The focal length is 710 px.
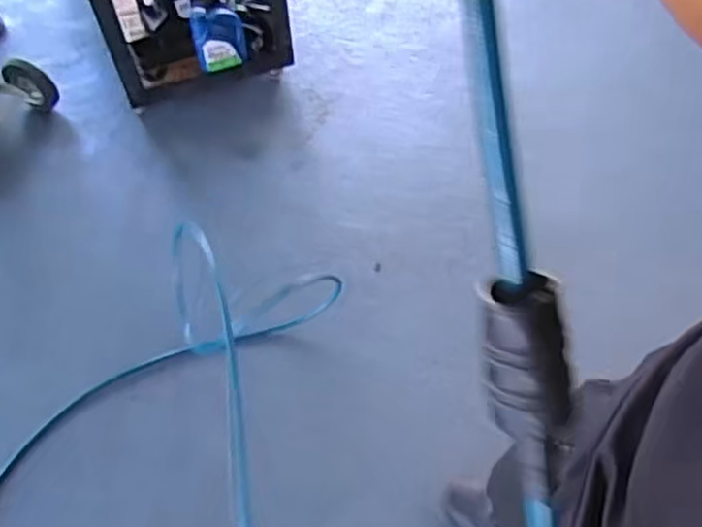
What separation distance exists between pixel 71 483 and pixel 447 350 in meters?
0.772

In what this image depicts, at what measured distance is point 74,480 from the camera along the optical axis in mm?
1328

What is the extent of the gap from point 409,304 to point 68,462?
0.751m

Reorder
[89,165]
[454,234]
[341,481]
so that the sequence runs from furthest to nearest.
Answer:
[89,165] → [454,234] → [341,481]

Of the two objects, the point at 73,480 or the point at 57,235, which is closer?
the point at 73,480

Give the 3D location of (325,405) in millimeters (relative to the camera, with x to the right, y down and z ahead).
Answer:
(-50, 278, 1406)

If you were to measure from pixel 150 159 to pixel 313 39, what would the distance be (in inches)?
22.93

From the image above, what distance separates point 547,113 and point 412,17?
1.823ft

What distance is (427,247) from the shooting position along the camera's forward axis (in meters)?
1.665

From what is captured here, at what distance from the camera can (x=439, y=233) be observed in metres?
1.689

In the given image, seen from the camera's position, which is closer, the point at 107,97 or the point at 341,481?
the point at 341,481

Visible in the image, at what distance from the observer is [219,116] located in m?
1.877

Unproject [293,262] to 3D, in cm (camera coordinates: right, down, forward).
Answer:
(-13.0, -0.2, 161.8)

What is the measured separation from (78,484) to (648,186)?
146.6 cm

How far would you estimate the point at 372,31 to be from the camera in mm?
2074

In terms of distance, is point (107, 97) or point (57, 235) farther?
point (107, 97)

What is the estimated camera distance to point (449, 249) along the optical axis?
1.669 metres

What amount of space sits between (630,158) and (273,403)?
1.087m

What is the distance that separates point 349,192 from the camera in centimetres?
172.2

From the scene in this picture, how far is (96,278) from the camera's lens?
1.789m

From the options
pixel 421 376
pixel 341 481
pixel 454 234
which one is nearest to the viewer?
pixel 341 481

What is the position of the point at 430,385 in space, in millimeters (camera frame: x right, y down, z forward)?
(161, 248, 1453)

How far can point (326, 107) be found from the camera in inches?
75.33
